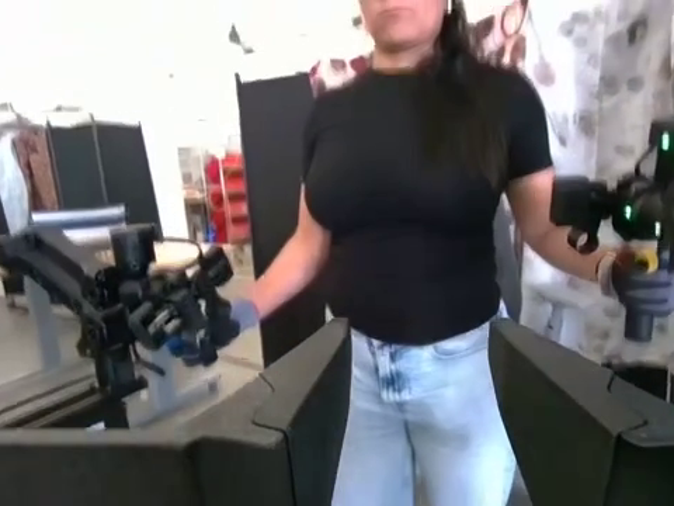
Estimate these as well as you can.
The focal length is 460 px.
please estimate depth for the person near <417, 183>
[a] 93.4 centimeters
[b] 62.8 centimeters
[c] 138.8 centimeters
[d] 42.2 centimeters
[b] 62.8 centimeters
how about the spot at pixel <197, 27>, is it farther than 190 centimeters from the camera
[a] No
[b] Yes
[b] Yes
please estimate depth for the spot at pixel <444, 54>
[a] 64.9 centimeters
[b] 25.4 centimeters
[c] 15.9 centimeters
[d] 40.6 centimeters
[a] 64.9 centimeters
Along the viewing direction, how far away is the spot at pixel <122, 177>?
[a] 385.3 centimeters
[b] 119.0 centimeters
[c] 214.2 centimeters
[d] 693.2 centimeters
[a] 385.3 centimeters
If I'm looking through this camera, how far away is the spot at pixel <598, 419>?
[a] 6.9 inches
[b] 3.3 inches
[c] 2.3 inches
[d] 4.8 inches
[c] 2.3 inches
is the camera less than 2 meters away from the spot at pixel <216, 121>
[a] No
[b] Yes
[a] No
